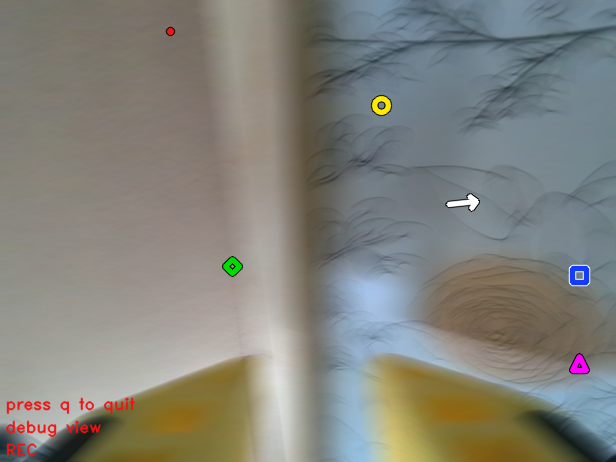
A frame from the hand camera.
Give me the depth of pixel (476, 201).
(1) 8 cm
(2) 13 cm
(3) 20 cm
1

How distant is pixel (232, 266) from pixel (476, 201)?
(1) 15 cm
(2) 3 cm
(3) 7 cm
3

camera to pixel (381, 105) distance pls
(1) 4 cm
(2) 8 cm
2

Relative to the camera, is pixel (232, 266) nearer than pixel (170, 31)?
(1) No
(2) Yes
1

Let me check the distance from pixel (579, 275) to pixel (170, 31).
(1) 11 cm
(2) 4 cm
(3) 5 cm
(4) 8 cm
1

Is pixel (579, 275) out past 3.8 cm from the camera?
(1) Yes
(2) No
1

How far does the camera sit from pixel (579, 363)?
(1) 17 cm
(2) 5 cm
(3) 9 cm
3

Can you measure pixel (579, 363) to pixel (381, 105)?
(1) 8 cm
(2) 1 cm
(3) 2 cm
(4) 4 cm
1

